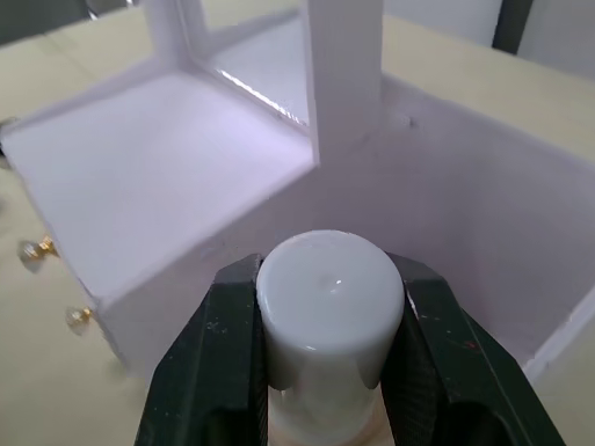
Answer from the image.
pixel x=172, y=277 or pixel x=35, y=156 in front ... Pixel x=172, y=277
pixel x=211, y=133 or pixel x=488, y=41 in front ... Pixel x=211, y=133
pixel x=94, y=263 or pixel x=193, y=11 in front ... Pixel x=94, y=263
